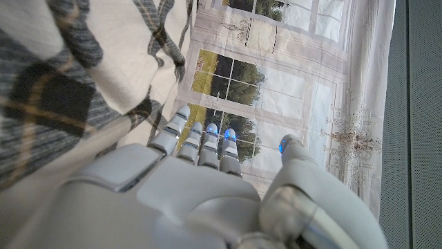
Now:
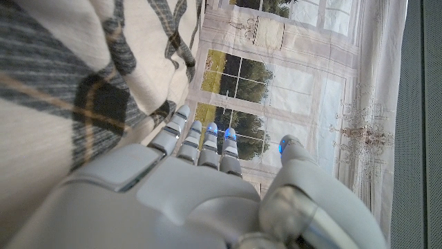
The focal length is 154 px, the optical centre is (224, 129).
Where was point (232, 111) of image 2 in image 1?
[223, 113]
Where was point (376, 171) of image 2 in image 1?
[364, 176]
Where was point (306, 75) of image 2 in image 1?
[297, 79]
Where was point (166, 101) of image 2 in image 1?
[148, 100]
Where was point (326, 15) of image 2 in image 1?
[318, 21]
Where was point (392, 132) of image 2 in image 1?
[380, 137]
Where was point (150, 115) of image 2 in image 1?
[127, 115]
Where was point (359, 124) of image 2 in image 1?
[348, 129]
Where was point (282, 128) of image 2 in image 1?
[273, 131]
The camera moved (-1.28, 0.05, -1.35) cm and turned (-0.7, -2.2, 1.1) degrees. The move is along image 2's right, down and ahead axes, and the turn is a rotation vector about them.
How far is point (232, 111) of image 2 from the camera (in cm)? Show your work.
Match in image 1: (223, 113)
Lens distortion: small
Corrected for the turn = (223, 113) rotated by (0.7, 2.2, -1.1) degrees = (229, 111)
Shift in x = 229 − 232 = -3 px, too small to triangulate
Depth ≈ 54.6 cm
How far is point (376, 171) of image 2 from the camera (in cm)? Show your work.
Match in image 1: (364, 176)
Lens distortion: small
Corrected for the turn = (364, 176) rotated by (0.7, 2.2, -1.1) degrees = (376, 173)
Shift in y = 173 − 171 = 2 px, too small to triangulate
Depth ≈ 58.6 cm
